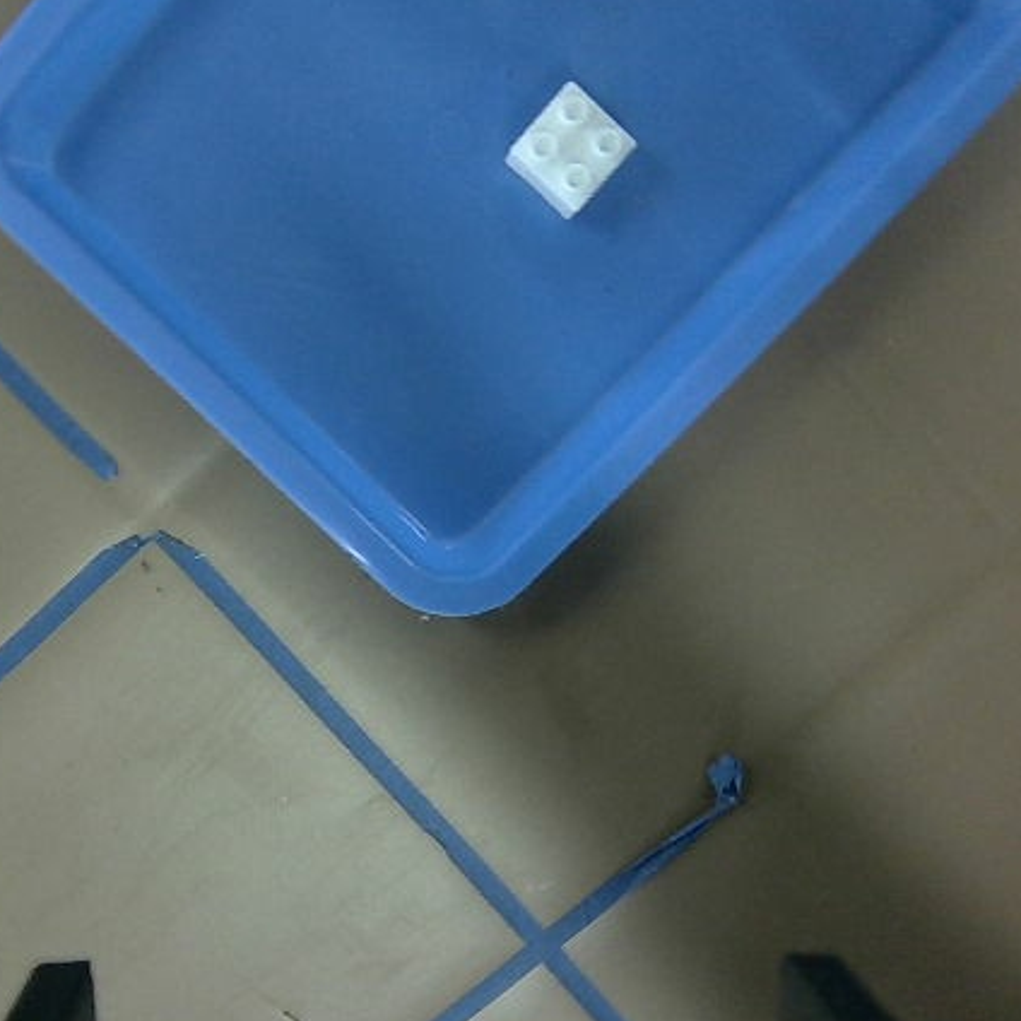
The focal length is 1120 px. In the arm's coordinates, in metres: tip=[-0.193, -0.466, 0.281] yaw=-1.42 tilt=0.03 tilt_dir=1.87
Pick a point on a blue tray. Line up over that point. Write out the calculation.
Blue tray: at (261, 179)
Going straight down, the gripper lands at: (411, 628)
Error right in the image ≈ -0.054 m
Error up in the image ≈ 0.174 m
Image right, in the arm's axes = (cos(yaw), sin(yaw)) = (cos(-1.42), sin(-1.42)) = (0.150, -0.989)
Image up, in the arm's axes = (-sin(yaw), cos(yaw)) = (0.989, 0.150)
Move = error right × image right + error up × image up = -0.054 × (0.150, -0.989) + 0.174 × (0.989, 0.150) = (0.164, 0.080) m
Goal = tip + move = (-0.193, -0.466) + (0.164, 0.080) = (-0.029, -0.386) m
Distance to move = √(0.164² + 0.080²) = 0.182 m
Lined up already (within 0.02 m)? 0.182 ≥ 0.02, so no
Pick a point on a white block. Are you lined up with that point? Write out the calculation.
White block: at (571, 145)
Going straight down, the gripper lands at: (411, 628)
Error right in the image ≈ 0.059 m
Error up in the image ≈ 0.178 m
Image right, in the arm's axes = (cos(yaw), sin(yaw)) = (cos(-1.42), sin(-1.42)) = (0.150, -0.989)
Image up, in the arm's axes = (-sin(yaw), cos(yaw)) = (0.989, 0.150)
Move = error right × image right + error up × image up = 0.059 × (0.150, -0.989) + 0.178 × (0.989, 0.150) = (0.185, -0.032) m
Goal = tip + move = (-0.193, -0.466) + (0.185, -0.032) = (-0.008, -0.498) m
Distance to move = √(0.185² + (-0.032)²) = 0.188 m
Lined up (within 0.02 m)? 0.188 ≥ 0.02, so no
